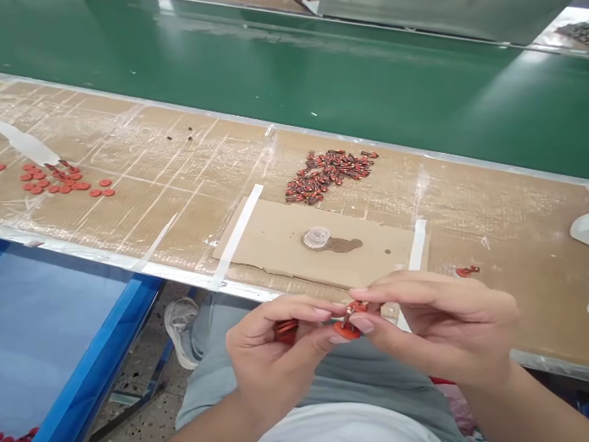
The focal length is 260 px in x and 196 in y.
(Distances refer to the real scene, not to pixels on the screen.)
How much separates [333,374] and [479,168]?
53.8 centimetres

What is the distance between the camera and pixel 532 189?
0.519 m

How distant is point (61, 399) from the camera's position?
0.353 m

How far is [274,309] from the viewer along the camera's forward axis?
0.595 feet

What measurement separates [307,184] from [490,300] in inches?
13.44

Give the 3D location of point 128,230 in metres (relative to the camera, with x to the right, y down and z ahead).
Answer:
(-0.255, 0.019, 0.385)

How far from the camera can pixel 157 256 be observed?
369 millimetres

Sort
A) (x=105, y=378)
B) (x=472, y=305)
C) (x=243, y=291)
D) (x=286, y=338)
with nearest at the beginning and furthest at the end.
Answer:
1. (x=472, y=305)
2. (x=286, y=338)
3. (x=243, y=291)
4. (x=105, y=378)

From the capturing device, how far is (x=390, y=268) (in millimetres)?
390

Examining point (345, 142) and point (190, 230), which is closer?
point (190, 230)

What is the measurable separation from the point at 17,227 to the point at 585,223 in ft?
2.889

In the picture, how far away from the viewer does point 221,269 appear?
364 millimetres

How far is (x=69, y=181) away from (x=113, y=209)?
0.115 m

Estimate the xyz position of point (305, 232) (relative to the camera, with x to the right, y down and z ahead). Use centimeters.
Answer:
(1.4, 2.3, 40.1)

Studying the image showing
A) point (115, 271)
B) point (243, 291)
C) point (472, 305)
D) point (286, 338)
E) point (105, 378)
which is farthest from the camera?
point (115, 271)

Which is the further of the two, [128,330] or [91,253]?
[128,330]

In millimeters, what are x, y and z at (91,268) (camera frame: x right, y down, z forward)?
(-470, 144, 567)

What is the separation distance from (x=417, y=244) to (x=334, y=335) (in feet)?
0.986

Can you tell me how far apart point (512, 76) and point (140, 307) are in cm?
119.6

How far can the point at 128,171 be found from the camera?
0.446 m

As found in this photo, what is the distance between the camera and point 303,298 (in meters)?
0.193

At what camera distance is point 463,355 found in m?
0.157

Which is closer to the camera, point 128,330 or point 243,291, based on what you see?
point 243,291
